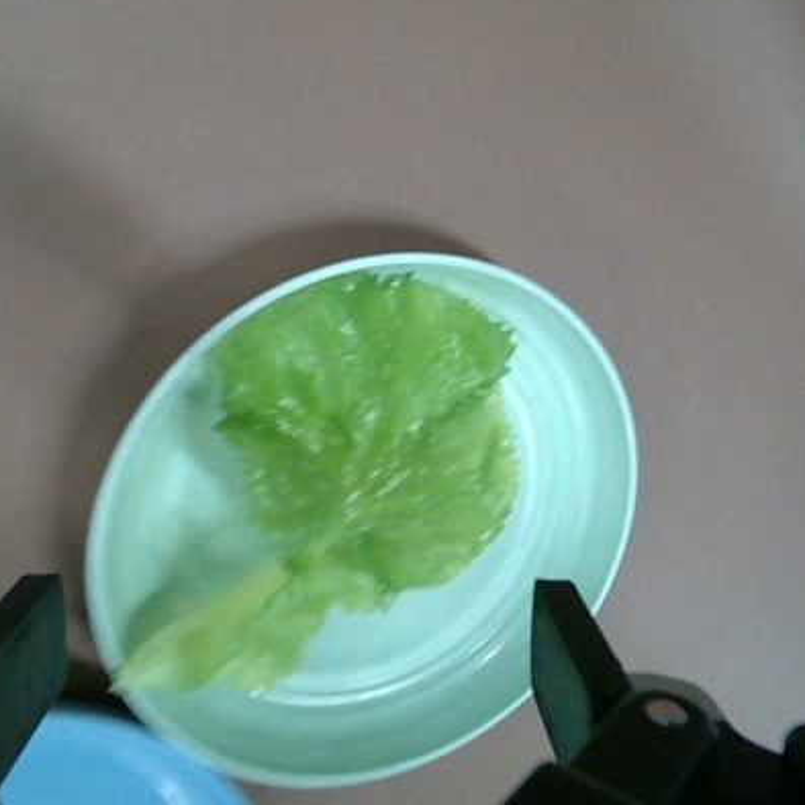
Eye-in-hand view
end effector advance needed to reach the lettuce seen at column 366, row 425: 10.5 centimetres
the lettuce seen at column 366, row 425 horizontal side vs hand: Right
